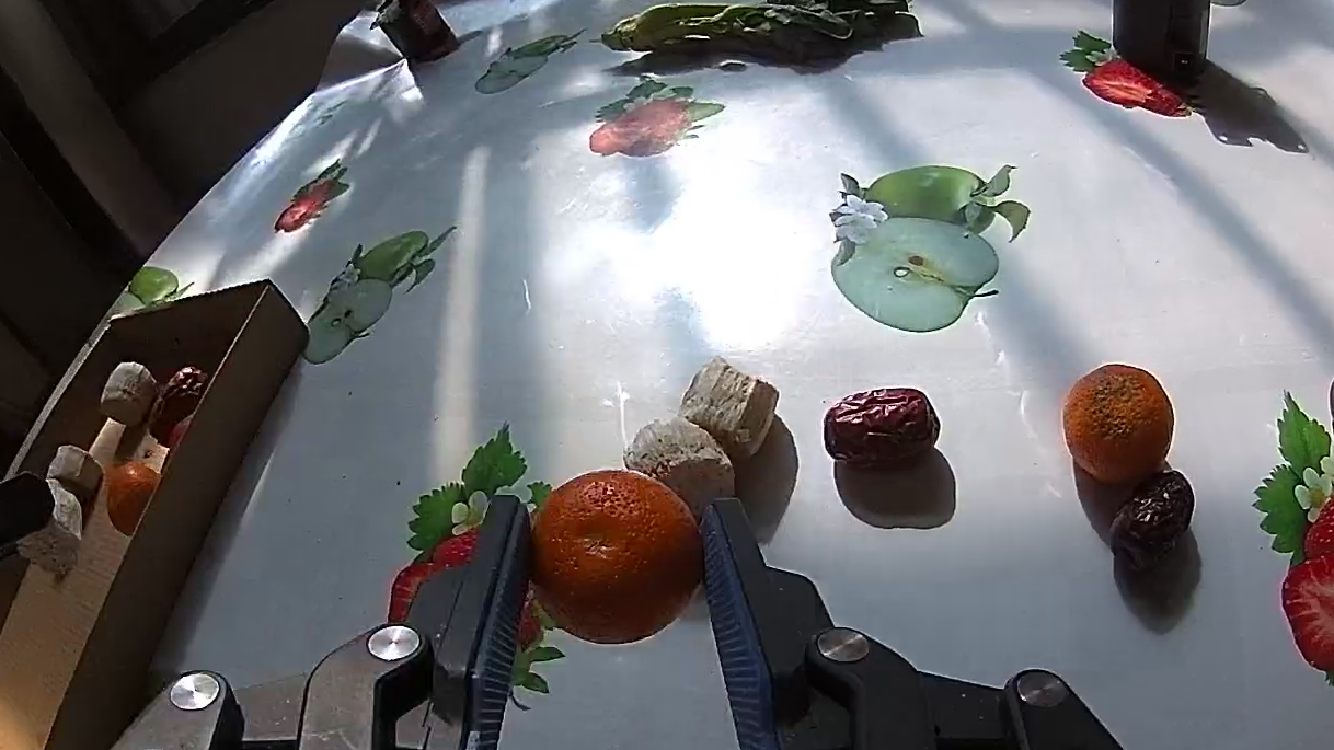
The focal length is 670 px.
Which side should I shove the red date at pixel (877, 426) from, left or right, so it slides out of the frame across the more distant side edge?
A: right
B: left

A

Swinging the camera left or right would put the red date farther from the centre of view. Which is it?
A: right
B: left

B

